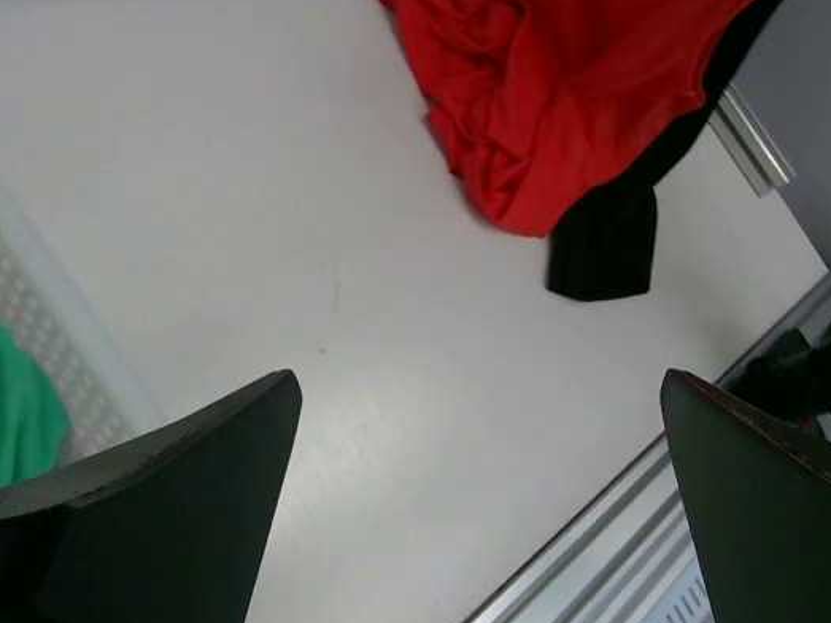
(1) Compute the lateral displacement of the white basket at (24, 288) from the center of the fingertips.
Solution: Approximately 7.8 inches left.
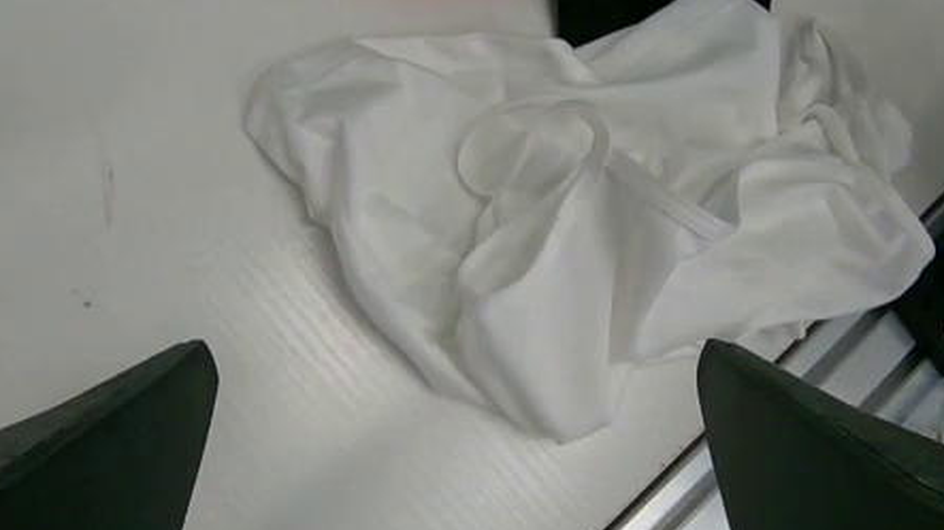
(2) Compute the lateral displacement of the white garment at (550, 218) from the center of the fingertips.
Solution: Approximately 1.4 inches right.
